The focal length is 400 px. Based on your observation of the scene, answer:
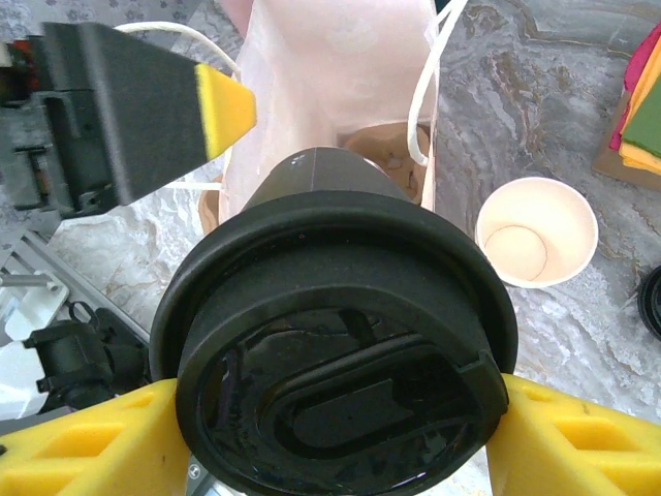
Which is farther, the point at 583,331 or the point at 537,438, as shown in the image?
the point at 583,331

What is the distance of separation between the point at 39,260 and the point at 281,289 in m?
0.703

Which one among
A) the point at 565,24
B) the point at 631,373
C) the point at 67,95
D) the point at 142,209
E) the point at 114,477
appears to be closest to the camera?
the point at 114,477

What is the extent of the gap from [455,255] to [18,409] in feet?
1.503

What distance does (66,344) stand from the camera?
416mm

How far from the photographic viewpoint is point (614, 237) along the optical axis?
1.352 feet

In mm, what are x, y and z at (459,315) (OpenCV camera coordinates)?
(24, 13, 77)

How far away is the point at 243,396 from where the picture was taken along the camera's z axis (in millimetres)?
81

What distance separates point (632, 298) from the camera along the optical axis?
397mm

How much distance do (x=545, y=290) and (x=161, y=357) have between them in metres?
0.422

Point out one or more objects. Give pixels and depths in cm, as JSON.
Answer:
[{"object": "dark takeout coffee cup", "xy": [341, 341], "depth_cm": 7.7}]

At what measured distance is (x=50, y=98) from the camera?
133 mm

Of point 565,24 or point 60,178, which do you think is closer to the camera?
point 60,178

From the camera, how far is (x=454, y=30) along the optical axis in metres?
0.510

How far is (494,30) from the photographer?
49.6 cm

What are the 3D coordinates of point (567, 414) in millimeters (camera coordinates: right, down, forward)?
(42, 30, 71)

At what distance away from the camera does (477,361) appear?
0.075 metres

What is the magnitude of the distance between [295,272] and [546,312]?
417 millimetres
